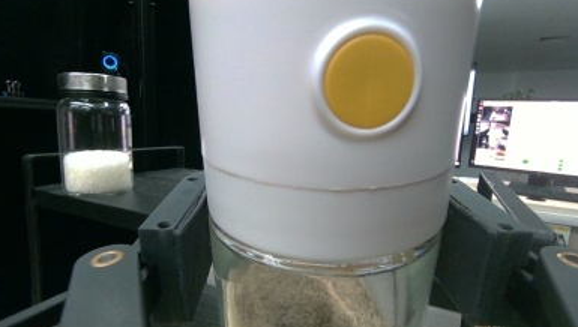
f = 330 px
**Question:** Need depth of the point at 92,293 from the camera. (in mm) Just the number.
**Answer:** 60

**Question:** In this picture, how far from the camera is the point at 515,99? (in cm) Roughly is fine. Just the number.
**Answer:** 162

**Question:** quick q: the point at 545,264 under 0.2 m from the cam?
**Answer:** Yes.

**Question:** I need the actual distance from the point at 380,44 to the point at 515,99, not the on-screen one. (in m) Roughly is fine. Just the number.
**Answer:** 1.94

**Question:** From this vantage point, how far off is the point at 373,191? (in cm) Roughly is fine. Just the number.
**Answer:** 6

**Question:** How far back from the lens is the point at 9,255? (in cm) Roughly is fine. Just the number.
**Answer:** 106

